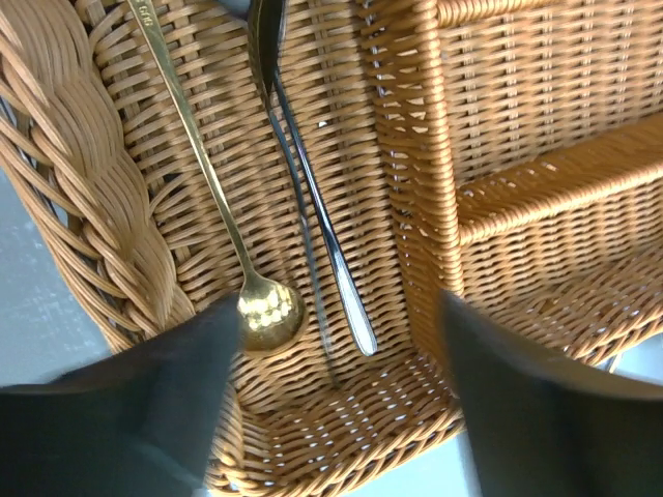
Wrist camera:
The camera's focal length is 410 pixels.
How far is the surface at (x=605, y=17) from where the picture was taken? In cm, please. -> It's roughly 21.5 centimeters from the lens.
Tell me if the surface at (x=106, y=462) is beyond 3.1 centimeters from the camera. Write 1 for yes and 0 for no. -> 1
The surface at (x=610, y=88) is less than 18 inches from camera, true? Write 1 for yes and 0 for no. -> 1
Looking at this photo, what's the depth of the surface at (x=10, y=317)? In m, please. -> I'd estimate 0.172 meters.
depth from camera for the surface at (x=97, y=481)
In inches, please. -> Roughly 2.6 inches from the viewpoint.
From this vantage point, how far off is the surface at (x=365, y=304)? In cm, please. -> The camera is 22.4 centimeters from the surface at (x=365, y=304).
